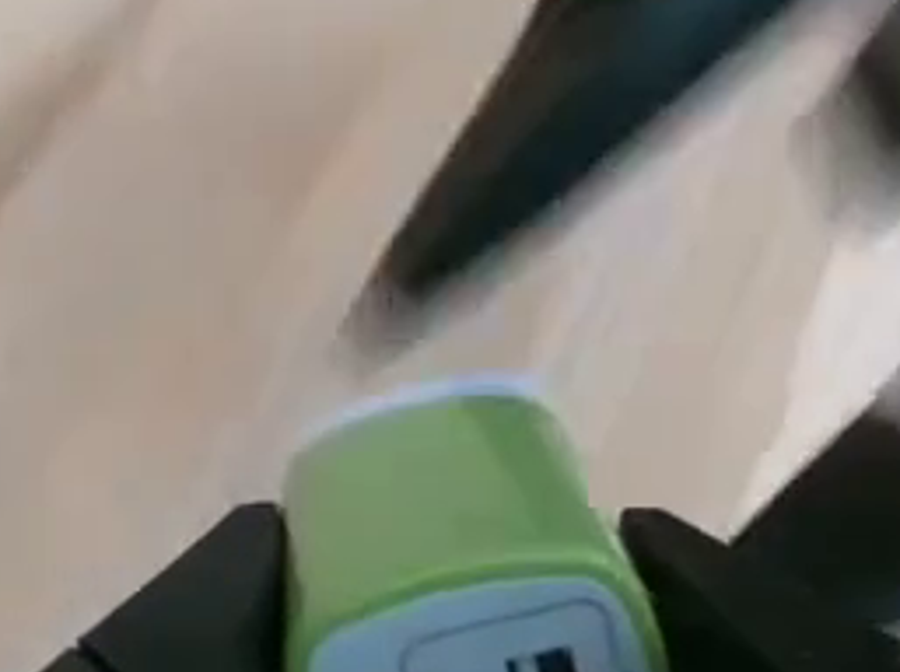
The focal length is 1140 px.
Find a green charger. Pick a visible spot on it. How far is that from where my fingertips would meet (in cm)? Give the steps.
Where the fingertips would meet: pixel (452, 555), depth ≈ 10.9 cm
Green charger: pixel (471, 663), depth ≈ 8.0 cm
Ahead = object depth - fingertip depth = 8.0 - 10.9 = -2.9 cm
Right of the fingertips ≈ -0.1 cm
Down from the fingertips ≈ 0.3 cm
Distance = √(ahead² + right² + down²) = √((-2.9)² + (-0.1)² + 0.3²) = 2.9 cm
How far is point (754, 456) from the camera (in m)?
0.292
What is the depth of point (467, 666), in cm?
8.0
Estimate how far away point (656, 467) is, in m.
0.272
